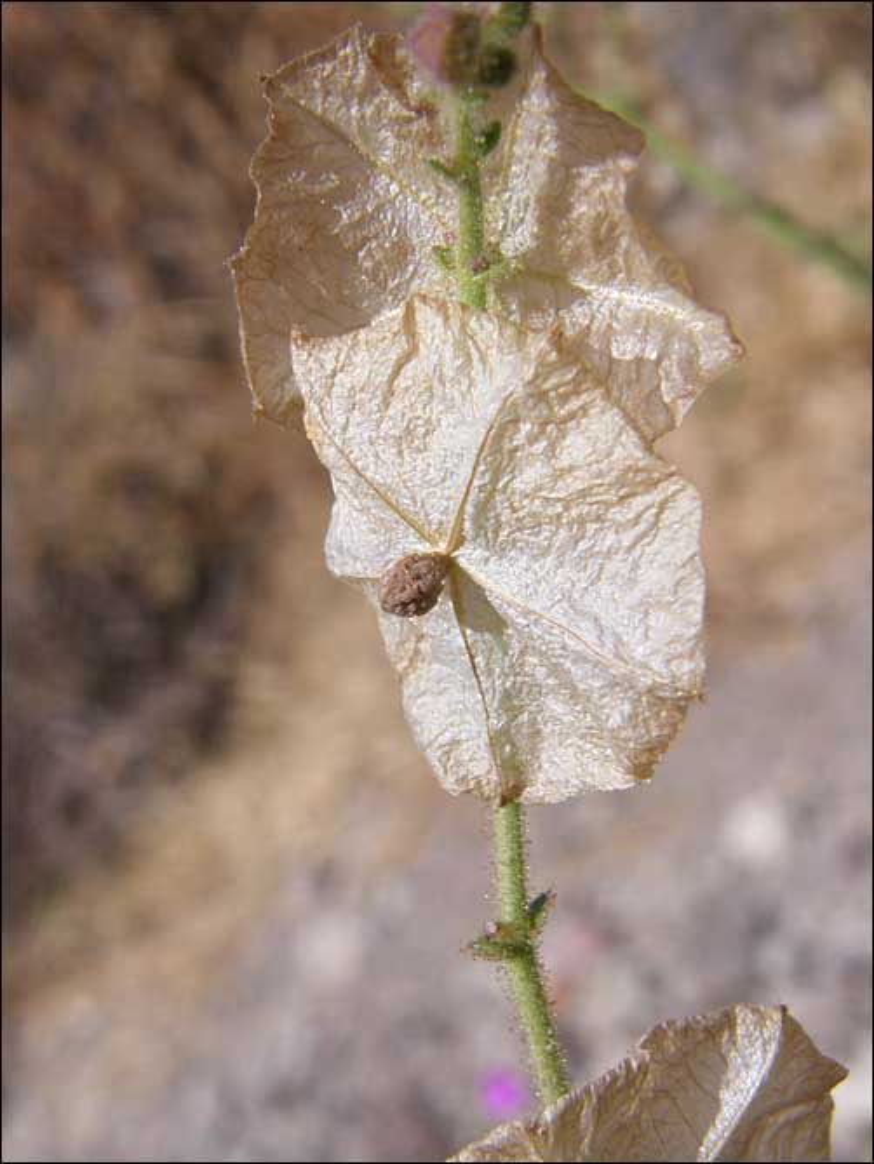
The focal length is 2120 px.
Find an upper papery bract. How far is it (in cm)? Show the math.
Location: (404, 209)
Edge pixels: (255, 160), (739, 345)
Size in pixels = sqrt((739 - 255)**2 + (345 - 160)**2) = 518 px
Actual size ~ 3.4 cm
Depth = focal length * actual size / size in pixels = 2120 * 3.4 / 518 = 13.9 cm
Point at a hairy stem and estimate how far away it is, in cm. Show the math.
Location: (509, 815)
Edge pixels: (460, 98), (544, 1100)
Size in pixels = sqrt((544 - 460)**2 + (1100 - 98)**2) = 1006 px
Actual size ~ 6.7 cm
Depth = focal length * actual size / size in pixels = 2120 * 6.7 / 1006 = 14.1 cm
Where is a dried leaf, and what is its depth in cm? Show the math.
Location: (516, 548)
Edge pixels: (394, 312), (627, 785)
Size in pixels = sqrt((627 - 394)**2 + (785 - 312)**2) = 527 px
Actual size ~ 3.3 cm
Depth = focal length * actual size / size in pixels = 2120 * 3.3 / 527 = 13.3 cm
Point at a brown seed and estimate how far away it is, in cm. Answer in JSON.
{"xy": [413, 585], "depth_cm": 13.1}
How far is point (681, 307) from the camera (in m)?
0.135
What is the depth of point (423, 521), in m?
0.136
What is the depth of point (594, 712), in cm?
13.4
